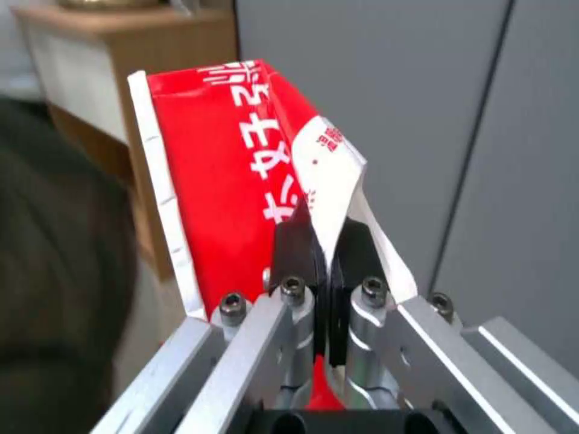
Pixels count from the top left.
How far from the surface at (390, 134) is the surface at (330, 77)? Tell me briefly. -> Best guess: 14.8 cm.
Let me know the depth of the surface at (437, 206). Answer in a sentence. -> I'd say 51.4 cm.
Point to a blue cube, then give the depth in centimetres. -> I'd need a view that shows the blue cube, and this one doesn't.
